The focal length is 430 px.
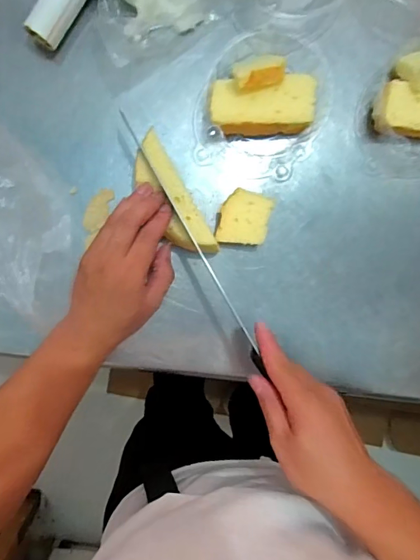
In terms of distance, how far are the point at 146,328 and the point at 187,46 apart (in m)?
0.275

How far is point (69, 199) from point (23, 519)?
100.2 centimetres

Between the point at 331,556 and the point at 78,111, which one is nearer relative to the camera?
the point at 331,556

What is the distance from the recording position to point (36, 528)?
119.9 cm

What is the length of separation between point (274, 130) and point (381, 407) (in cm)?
116.0

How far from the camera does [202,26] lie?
41.3cm

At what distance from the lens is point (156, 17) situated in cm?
39.7

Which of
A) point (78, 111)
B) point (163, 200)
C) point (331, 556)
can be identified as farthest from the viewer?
point (78, 111)

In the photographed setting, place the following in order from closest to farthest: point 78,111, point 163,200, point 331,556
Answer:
point 331,556 → point 163,200 → point 78,111

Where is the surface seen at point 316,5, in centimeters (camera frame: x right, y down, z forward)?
(9.5, -25.2, 42.4)

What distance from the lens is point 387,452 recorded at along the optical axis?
132.5 centimetres

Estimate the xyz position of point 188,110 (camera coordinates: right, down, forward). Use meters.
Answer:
(-0.023, -0.163, 0.424)

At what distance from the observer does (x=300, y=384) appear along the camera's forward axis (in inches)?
13.39

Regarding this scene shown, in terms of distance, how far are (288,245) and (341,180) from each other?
3.21 inches

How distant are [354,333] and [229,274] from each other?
14.0 cm

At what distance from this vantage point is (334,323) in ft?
1.461

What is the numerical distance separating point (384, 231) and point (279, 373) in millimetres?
192

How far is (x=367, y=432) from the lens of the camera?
1.328m

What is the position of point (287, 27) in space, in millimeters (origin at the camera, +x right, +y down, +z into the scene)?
(69, -234, 423)

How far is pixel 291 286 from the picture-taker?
17.32 inches

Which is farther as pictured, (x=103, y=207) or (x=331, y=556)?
(x=103, y=207)

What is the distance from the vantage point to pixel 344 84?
0.432 metres
